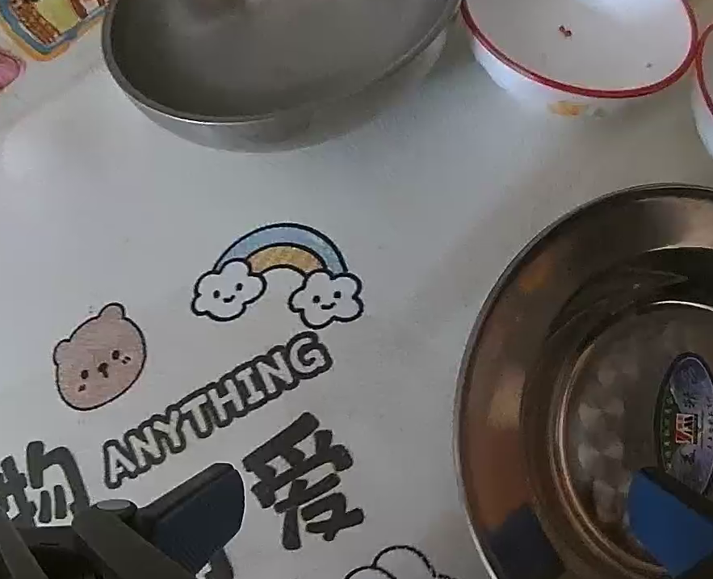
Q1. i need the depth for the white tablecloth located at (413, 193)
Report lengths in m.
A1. 0.215

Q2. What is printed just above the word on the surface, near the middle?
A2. A rainbow with two smiling clouds

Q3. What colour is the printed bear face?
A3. The bear face is pink.

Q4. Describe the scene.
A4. A white surface printed with cartoon drawings and lettering holds several bowls and a shiny metal basin. The metal bowl and white bowls sit along the top, while the basin, with an oval sticker inside, is on the right. Dark gripper fingers with blue parts reach in from the bottom edge.

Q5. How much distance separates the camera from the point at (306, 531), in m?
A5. 0.180

